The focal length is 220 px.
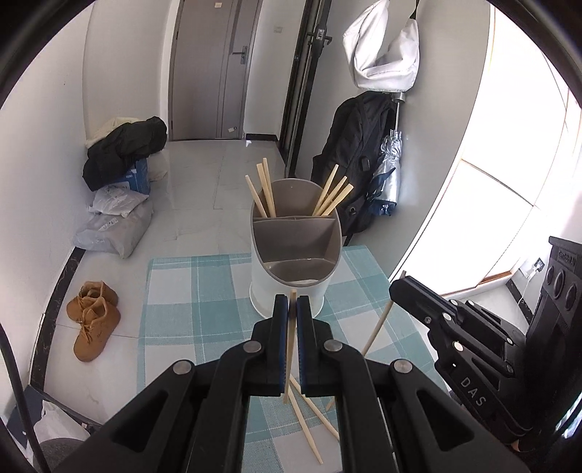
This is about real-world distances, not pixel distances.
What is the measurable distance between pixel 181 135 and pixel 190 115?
254 millimetres

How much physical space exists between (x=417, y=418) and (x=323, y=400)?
247mm

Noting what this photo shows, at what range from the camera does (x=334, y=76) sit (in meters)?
0.77

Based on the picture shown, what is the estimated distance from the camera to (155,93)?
1492 mm

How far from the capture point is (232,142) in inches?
84.70

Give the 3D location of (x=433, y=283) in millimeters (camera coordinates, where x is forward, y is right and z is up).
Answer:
(706, 530, -131)

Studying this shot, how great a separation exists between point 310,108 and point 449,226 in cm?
95.1

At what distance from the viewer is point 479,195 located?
0.43 metres

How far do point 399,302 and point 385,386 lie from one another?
3.78 inches

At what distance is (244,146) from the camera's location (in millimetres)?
2101

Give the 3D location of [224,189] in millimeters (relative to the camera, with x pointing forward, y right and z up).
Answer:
(1390, -429, 384)

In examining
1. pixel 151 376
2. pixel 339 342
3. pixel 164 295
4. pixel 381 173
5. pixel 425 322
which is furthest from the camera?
pixel 381 173

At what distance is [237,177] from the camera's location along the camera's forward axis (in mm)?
1557

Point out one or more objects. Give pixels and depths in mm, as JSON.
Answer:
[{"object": "grey divided insert", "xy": [287, 262], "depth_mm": 263}, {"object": "teal-and-white checked tablecloth", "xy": [189, 291], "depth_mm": 330}]

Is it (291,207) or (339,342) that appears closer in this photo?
(339,342)

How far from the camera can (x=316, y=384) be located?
6.4 centimetres

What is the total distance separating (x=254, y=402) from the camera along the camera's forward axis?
22.7 cm

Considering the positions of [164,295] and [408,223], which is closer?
[164,295]
